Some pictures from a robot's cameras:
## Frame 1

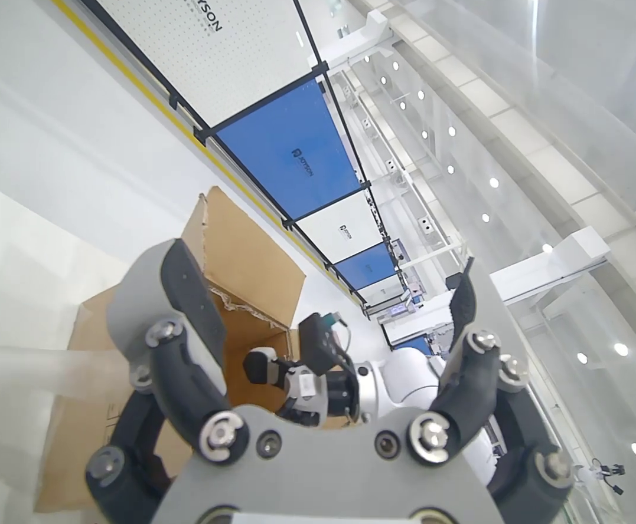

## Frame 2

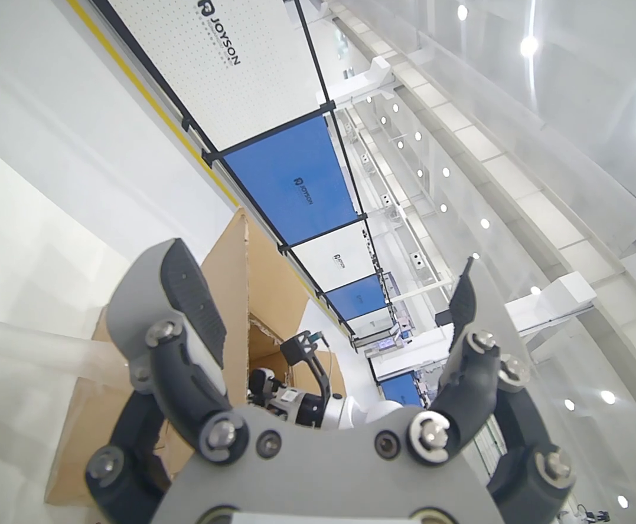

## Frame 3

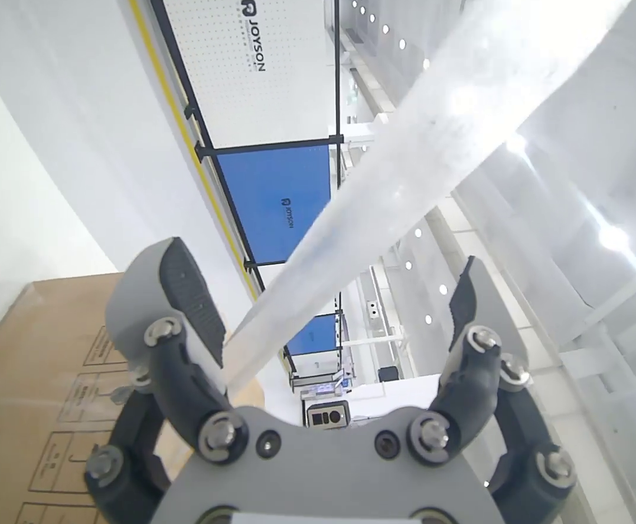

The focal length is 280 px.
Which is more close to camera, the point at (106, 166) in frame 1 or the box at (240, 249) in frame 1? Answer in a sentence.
Between the box at (240, 249) in frame 1 and the point at (106, 166) in frame 1, the nearer to the camera turns out to be the box at (240, 249) in frame 1.
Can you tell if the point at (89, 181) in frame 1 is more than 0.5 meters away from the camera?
yep
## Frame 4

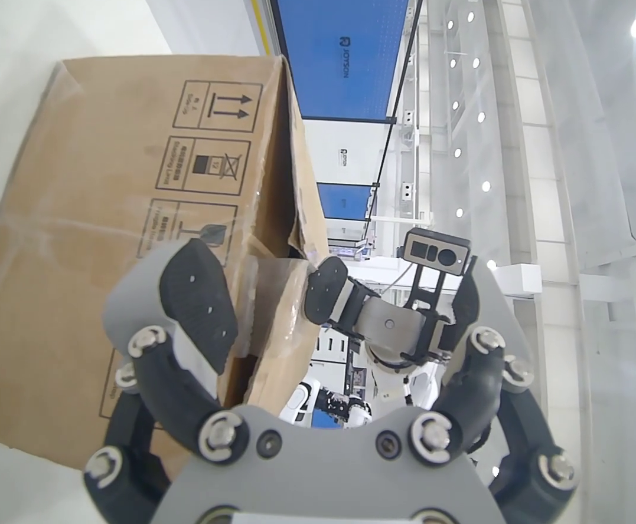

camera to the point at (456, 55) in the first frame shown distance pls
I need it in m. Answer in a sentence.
The depth at the point at (456, 55) in the first frame shown is 6.50 meters.
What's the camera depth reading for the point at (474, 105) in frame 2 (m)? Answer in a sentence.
The point at (474, 105) in frame 2 appears at a camera distance of 6.50 meters.
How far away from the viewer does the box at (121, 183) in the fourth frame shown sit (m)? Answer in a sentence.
The box at (121, 183) in the fourth frame shown lies at roughly 0.17 meters from the camera.
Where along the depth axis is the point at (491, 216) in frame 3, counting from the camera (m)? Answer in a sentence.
The distance from the camera to the point at (491, 216) in frame 3 is 6.52 meters.
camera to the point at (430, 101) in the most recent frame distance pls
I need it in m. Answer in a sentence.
The camera sees the point at (430, 101) in the most recent frame at a depth of 6.89 meters.
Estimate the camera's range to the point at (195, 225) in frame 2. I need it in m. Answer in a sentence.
The point at (195, 225) in frame 2 is at a depth of 1.88 meters.
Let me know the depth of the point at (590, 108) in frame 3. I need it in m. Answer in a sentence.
The depth of the point at (590, 108) in frame 3 is 3.94 meters.
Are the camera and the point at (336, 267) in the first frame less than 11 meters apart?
yep
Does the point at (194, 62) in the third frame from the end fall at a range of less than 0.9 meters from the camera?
nope
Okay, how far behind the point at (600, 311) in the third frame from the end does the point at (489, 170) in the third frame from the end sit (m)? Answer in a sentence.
Relative to the point at (600, 311) in the third frame from the end, the point at (489, 170) in the third frame from the end is further back by 1.08 meters.
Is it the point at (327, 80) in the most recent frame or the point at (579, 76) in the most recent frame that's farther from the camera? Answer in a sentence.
Between the point at (327, 80) in the most recent frame and the point at (579, 76) in the most recent frame, the object deeper in the scene is the point at (579, 76) in the most recent frame.
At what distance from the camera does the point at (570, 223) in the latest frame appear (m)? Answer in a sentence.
From the lens, the point at (570, 223) in the latest frame is about 4.96 meters away.
